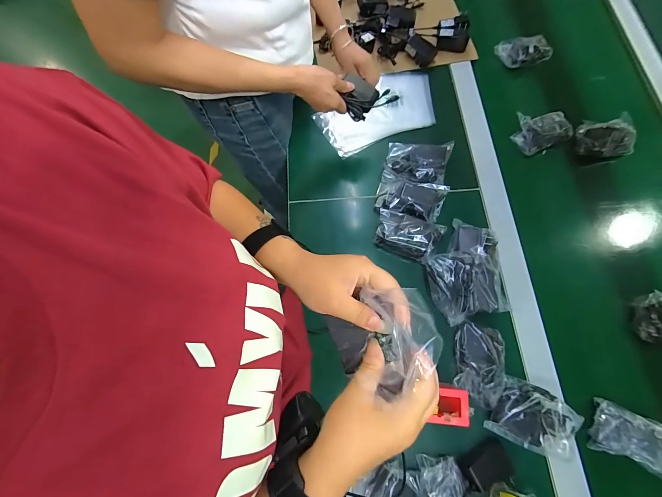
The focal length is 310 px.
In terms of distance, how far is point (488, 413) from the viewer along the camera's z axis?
1.658 ft

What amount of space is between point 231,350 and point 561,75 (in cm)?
98.0

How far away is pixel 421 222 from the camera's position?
58.8 centimetres

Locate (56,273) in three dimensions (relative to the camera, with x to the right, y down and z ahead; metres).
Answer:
(-0.131, 0.012, 0.146)

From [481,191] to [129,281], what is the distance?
2.117 feet

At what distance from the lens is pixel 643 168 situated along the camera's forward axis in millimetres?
904

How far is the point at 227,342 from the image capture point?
213 millimetres

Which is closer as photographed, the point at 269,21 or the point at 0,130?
the point at 0,130

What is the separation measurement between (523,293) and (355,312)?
0.446 m

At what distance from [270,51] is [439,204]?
413mm

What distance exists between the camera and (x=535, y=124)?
2.112ft

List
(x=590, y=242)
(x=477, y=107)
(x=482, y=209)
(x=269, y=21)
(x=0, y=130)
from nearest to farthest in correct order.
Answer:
(x=0, y=130)
(x=269, y=21)
(x=482, y=209)
(x=477, y=107)
(x=590, y=242)

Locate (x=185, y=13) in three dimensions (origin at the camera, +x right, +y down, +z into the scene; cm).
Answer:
(-19.5, -31.4, 41.0)

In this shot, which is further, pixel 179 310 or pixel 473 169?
pixel 473 169

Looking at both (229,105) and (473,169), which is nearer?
(229,105)

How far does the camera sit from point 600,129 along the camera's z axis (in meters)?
0.634

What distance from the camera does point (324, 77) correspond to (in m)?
0.504

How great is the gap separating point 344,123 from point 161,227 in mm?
592

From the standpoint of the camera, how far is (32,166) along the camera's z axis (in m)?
0.152

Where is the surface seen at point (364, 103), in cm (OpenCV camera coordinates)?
(6.2, -26.6, 56.3)

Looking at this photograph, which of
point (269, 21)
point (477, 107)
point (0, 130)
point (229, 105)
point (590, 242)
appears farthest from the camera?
point (590, 242)

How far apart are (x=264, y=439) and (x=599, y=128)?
0.827 metres

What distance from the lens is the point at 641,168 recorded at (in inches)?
35.66
